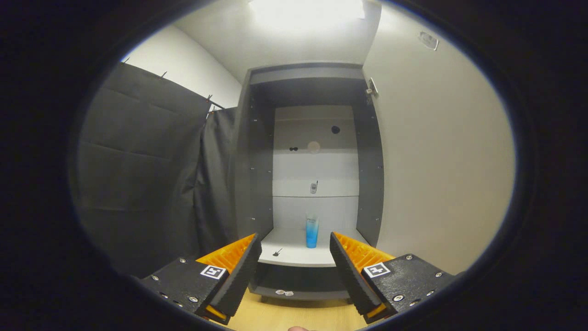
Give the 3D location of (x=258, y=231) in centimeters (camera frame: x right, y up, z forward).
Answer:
(-12.2, -22.1, 43.5)

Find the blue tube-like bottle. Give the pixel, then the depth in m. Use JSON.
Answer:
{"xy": [312, 232], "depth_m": 0.404}

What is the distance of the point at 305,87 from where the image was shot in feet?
1.238

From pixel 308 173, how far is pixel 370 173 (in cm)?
24.5

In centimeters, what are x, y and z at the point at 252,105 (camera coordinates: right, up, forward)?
(-13.1, 22.0, 38.9)

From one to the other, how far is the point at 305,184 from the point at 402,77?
0.514 metres

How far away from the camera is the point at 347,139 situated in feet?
1.910

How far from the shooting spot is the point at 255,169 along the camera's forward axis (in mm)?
442

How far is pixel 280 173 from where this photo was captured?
603 millimetres

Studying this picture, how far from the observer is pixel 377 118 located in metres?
0.320

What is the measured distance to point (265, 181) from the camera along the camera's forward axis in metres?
0.529

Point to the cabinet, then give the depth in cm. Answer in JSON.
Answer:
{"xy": [312, 174], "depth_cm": 58.6}

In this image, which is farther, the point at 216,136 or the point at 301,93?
the point at 216,136

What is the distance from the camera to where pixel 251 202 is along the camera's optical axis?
410 mm

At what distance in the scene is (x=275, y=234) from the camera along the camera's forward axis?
50.8 centimetres

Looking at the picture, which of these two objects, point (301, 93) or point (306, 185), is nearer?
point (301, 93)

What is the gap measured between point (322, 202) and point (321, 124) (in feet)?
1.203

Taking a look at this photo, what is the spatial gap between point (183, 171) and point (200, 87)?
1.034m

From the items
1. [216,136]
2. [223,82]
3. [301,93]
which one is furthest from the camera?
[223,82]
